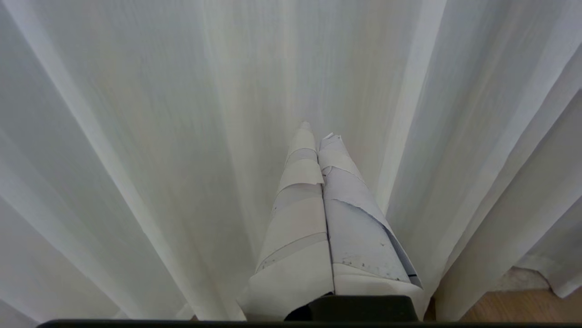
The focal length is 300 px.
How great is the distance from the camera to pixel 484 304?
85.6 centimetres

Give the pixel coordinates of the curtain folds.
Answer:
(159,137)
